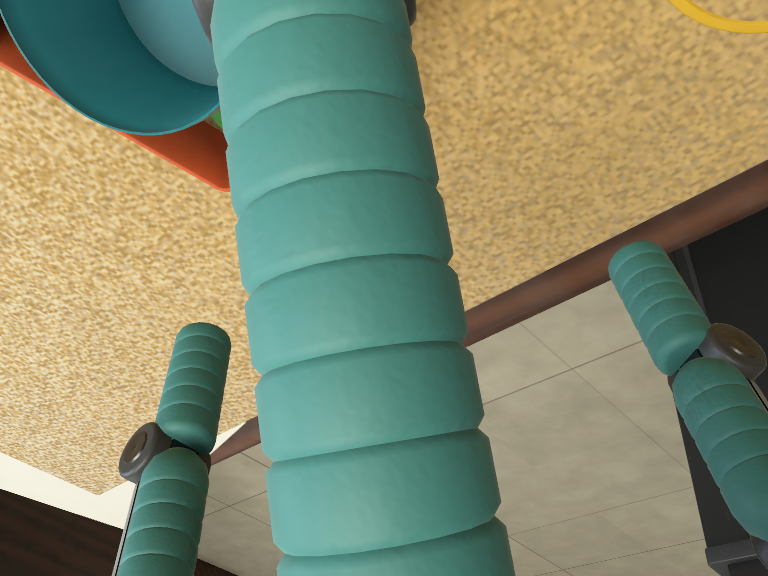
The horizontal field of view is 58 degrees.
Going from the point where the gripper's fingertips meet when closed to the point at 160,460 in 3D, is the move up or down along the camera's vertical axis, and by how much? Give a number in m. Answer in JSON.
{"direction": "down", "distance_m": 0.064}

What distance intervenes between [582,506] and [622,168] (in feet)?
7.374

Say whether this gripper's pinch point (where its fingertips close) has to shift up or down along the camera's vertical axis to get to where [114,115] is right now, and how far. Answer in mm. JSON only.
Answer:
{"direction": "up", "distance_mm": 50}

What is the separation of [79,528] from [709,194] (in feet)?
6.135

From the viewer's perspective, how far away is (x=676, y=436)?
2030 millimetres

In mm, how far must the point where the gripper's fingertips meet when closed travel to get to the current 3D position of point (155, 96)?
189

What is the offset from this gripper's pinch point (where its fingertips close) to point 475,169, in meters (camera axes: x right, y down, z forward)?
(0.051, -0.045, 0.226)

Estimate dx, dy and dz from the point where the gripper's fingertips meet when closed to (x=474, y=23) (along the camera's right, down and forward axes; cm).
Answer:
(4.2, -10.5, 16.2)

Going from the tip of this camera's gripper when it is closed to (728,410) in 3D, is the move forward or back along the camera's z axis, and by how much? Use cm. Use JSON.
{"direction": "back", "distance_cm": 3.0}

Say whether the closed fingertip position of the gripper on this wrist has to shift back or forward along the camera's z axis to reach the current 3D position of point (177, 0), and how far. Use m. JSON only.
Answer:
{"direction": "forward", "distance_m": 0.149}

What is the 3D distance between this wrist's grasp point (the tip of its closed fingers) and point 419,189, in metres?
0.128

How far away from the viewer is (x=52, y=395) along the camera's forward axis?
0.632 meters

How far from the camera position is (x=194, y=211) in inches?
17.57

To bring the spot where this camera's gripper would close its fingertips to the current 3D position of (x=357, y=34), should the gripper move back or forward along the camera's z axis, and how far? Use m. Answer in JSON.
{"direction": "back", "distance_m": 0.126}

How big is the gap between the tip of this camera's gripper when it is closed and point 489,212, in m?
0.257

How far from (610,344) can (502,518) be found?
3.469ft

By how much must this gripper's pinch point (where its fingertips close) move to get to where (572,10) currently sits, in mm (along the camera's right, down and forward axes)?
(87, -108, 153)

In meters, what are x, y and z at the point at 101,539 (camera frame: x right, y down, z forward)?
(-0.759, 0.676, 1.861)

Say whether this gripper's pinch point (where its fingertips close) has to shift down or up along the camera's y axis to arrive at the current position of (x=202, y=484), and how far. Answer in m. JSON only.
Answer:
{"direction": "down", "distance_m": 0.069}

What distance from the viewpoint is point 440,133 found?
1.262 feet
